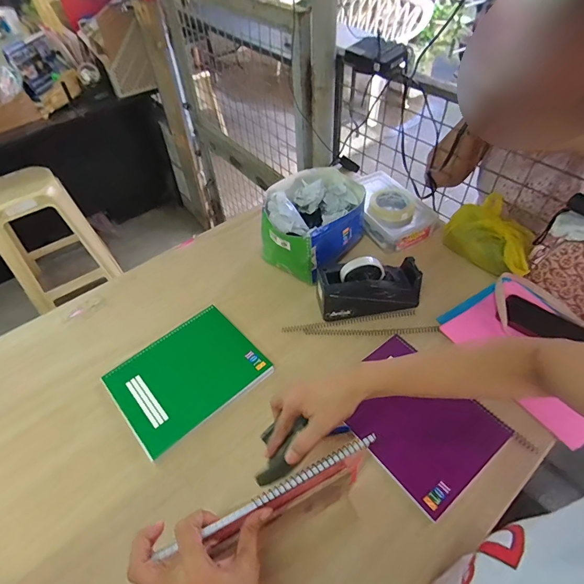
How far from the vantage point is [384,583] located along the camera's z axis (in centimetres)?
49.6

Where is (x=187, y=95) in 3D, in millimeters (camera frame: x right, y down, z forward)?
(-552, -1040, 1983)

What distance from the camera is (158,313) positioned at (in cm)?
81.1

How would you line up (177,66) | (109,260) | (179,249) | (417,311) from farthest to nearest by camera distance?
(109,260) > (177,66) > (179,249) > (417,311)

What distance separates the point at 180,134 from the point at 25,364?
1.763m

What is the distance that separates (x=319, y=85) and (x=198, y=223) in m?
1.970

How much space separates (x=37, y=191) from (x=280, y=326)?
170.0cm

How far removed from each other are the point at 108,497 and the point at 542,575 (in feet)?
1.901

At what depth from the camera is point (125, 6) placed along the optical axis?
1.854 meters

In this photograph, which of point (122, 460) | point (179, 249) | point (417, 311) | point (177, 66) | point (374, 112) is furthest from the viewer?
point (177, 66)

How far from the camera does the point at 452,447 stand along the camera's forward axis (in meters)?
0.617

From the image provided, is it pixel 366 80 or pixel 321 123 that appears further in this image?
pixel 321 123

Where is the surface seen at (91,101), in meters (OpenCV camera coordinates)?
(-1.093, -1.038, 2.046)

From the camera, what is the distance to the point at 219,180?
225.8cm

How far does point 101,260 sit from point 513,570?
2.301 metres

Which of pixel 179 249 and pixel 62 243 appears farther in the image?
pixel 62 243

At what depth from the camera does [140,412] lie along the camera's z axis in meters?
0.662

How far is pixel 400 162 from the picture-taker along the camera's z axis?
1.076 meters

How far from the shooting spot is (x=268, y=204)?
873 millimetres

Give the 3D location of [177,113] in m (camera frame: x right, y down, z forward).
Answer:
(-0.636, -0.990, 2.077)

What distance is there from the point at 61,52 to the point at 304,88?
1876 mm

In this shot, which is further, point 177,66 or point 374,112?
point 177,66

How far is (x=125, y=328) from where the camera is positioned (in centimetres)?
79.2
